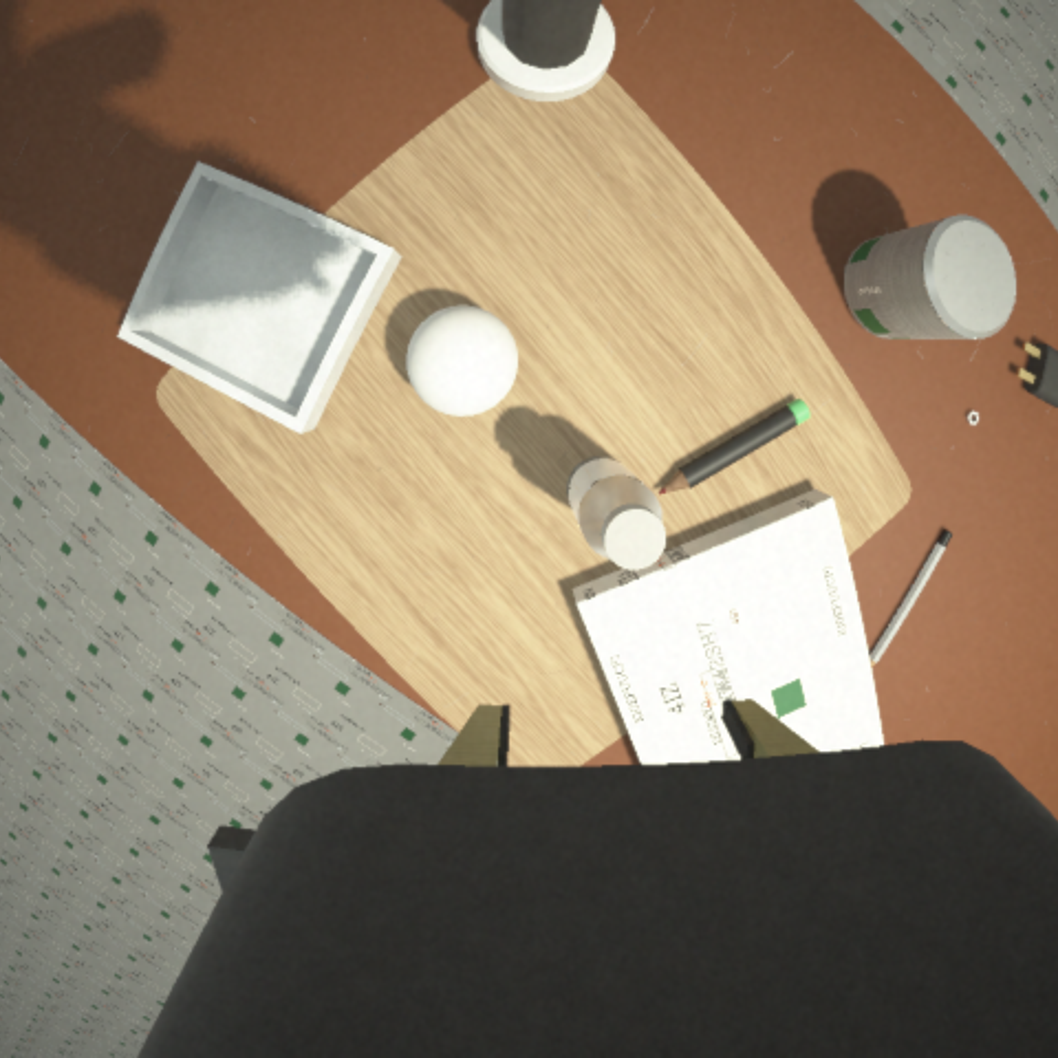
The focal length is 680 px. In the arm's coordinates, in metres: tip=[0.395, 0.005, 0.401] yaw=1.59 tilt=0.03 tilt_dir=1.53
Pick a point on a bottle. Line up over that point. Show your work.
Bottle: at (616, 512)
Spot straight below the gripper: (542, 467)
Offset right in the picture ≈ 0.029 m
Offset up in the picture ≈ -0.003 m
Picture right, in the arm's axes = (cos(yaw), sin(yaw)) = (cos(1.59), sin(1.59)) = (-0.019, 1.000)
Picture up, in the arm's axes = (-sin(yaw), cos(yaw)) = (-1.000, -0.019)
Move = offset right × picture right + offset up × picture up = 0.029 × (-0.019, 1.000) + (-0.003) × (-1.000, -0.019) = (0.002, 0.029) m
Target = tip + move = (0.395, 0.005) + (0.002, 0.029) = (0.397, 0.034) m
Distance to move = √(0.002² + 0.029²) = 0.029 m
Lined up before moving (within 0.02 m)? 0.029 ≥ 0.02, so no
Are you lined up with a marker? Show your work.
Marker: at (739, 446)
Spot straight below the gripper: (542, 467)
Offset right in the picture ≈ 0.129 m
Offset up in the picture ≈ 0.017 m
Picture right, in the arm's axes = (cos(yaw), sin(yaw)) = (cos(1.59), sin(1.59)) = (-0.019, 1.000)
Picture up, in the arm's axes = (-sin(yaw), cos(yaw)) = (-1.000, -0.019)
Move = offset right × picture right + offset up × picture up = 0.129 × (-0.019, 1.000) + 0.017 × (-1.000, -0.019) = (-0.019, 0.129) m
Target = tip + move = (0.395, 0.005) + (-0.019, 0.129) = (0.376, 0.134) m
Distance to move = √((-0.019)² + 0.129²) = 0.130 m
Lined up (within 0.02 m)? 0.130 ≥ 0.02, so no
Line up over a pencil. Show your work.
Pencil: at (911, 596)
Spot straight below the gripper: (542, 467)
Offset right in the picture ≈ 0.289 m
Offset up in the picture ≈ -0.098 m
Picture right, in the arm's axes = (cos(yaw), sin(yaw)) = (cos(1.59), sin(1.59)) = (-0.019, 1.000)
Picture up, in the arm's axes = (-sin(yaw), cos(yaw)) = (-1.000, -0.019)
Move = offset right × picture right + offset up × picture up = 0.289 × (-0.019, 1.000) + (-0.098) × (-1.000, -0.019) = (0.093, 0.291) m
Target = tip + move = (0.395, 0.005) + (0.093, 0.291) = (0.488, 0.296) m
Distance to move = √(0.093² + 0.291²) = 0.305 m
Lined up before moving (within 0.02 m)? 0.305 ≥ 0.02, so no
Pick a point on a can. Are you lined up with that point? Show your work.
Can: at (933, 281)
Spot straight below the gripper: (542, 467)
Offset right in the picture ≈ 0.214 m
Offset up in the picture ≈ 0.126 m
Picture right, in the arm's axes = (cos(yaw), sin(yaw)) = (cos(1.59), sin(1.59)) = (-0.019, 1.000)
Picture up, in the arm's axes = (-sin(yaw), cos(yaw)) = (-1.000, -0.019)
Move = offset right × picture right + offset up × picture up = 0.214 × (-0.019, 1.000) + 0.126 × (-1.000, -0.019) = (-0.130, 0.212) m
Target = tip + move = (0.395, 0.005) + (-0.130, 0.212) = (0.265, 0.217) m
Distance to move = √((-0.130)² + 0.212²) = 0.249 m
Lined up (within 0.02 m)? 0.249 ≥ 0.02, so no
